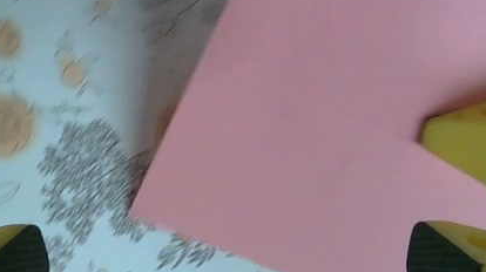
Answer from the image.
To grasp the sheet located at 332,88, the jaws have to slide right.
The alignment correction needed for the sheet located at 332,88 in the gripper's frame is 0.050 m right and 0.024 m down.
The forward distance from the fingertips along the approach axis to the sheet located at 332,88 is 0.117 m.
